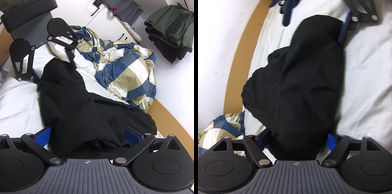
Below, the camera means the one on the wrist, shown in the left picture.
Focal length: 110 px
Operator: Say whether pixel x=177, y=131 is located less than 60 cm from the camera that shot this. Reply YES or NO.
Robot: NO.
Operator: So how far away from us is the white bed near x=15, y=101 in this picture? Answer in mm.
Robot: Approx. 147 mm.
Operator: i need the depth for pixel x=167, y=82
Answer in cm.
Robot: Approx. 110.6 cm.
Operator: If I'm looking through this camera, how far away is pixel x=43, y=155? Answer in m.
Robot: Approx. 0.058 m.
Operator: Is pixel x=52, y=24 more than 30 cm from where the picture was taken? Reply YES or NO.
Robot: NO.
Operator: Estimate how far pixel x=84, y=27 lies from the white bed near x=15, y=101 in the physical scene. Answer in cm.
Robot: Approx. 92.4 cm.
